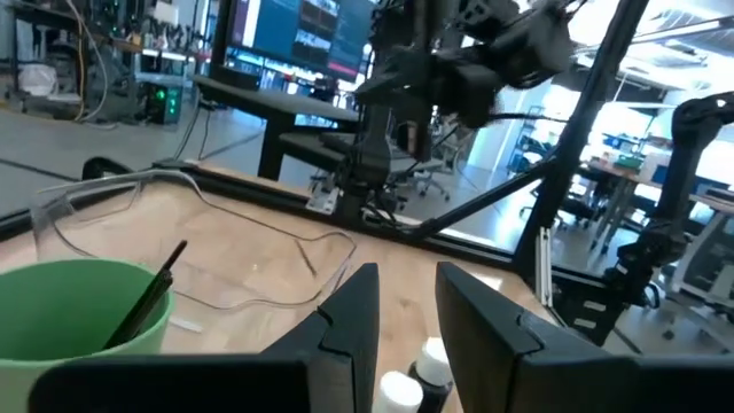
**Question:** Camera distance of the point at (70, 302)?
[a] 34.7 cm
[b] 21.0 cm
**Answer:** b

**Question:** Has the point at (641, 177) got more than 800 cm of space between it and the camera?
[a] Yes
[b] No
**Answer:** b

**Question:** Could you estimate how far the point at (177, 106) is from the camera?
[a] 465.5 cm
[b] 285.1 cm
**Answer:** a

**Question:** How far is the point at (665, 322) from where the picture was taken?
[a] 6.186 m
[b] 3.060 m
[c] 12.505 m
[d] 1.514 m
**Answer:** b

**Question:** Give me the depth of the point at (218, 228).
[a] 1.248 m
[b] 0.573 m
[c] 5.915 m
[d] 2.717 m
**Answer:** b

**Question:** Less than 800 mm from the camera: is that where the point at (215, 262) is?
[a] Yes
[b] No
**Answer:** a

